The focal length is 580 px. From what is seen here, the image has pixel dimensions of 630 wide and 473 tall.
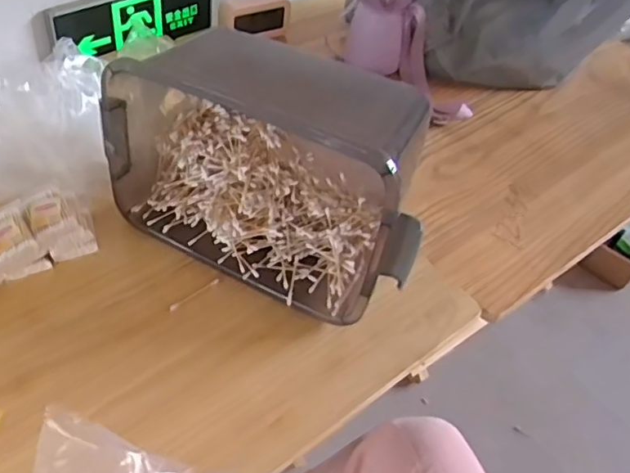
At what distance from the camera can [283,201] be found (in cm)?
78.4

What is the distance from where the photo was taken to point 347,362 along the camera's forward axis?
2.262ft

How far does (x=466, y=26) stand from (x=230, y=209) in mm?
712

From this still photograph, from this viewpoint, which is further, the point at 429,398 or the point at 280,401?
the point at 429,398

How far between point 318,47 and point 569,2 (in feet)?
1.499

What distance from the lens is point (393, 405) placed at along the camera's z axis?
4.102 feet

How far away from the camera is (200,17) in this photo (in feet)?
3.820

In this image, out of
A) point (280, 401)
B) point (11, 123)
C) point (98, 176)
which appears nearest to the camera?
point (280, 401)

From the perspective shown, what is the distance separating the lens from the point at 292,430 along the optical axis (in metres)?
0.649

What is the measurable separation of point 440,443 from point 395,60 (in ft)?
2.384

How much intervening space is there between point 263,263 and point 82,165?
317mm

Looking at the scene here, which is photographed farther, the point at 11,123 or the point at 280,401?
the point at 11,123

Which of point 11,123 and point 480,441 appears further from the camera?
point 480,441

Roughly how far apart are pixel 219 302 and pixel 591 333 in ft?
3.580

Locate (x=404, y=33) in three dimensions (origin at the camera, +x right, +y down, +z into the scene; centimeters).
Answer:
(16.0, -37.2, 108.3)

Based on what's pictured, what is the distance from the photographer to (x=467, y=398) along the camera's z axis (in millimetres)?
1268

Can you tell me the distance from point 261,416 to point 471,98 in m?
0.751

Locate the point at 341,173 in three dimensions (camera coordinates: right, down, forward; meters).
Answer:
(0.034, -0.087, 0.815)

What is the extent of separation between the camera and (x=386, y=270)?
665 mm

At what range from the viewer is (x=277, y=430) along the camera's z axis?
0.648 metres

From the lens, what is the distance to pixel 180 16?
3.720 ft

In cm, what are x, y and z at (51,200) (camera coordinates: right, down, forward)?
(-33.4, -4.5, 69.6)

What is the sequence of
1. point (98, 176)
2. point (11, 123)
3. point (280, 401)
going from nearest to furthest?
point (280, 401) < point (11, 123) < point (98, 176)
